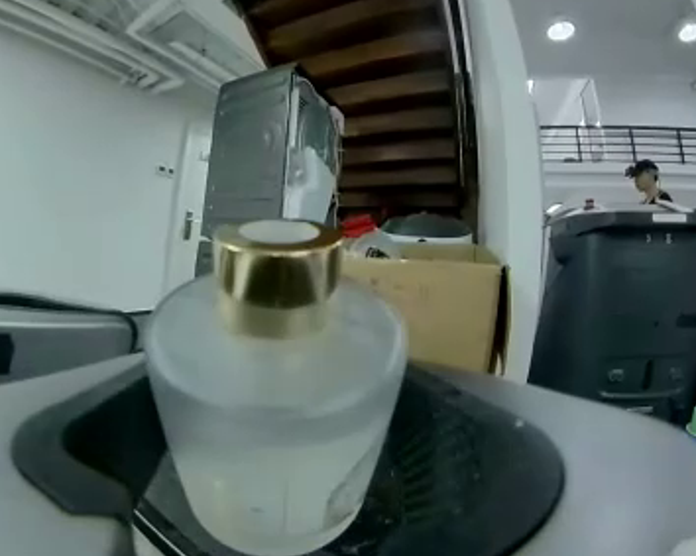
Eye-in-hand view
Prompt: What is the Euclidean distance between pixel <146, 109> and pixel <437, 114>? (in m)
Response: Roughly 2.49 metres.

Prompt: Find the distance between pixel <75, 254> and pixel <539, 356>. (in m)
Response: Just about 2.90 metres.

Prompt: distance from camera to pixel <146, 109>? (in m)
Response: I'd say 1.98 metres.

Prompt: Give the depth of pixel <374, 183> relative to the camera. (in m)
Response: About 2.48 metres from the camera.

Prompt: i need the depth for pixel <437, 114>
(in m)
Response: It's roughly 1.83 metres from the lens.

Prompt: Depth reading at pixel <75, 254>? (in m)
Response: Roughly 1.71 metres.

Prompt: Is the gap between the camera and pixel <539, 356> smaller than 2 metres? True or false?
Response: True.

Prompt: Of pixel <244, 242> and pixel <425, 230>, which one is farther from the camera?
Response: Pixel <425, 230> is more distant.

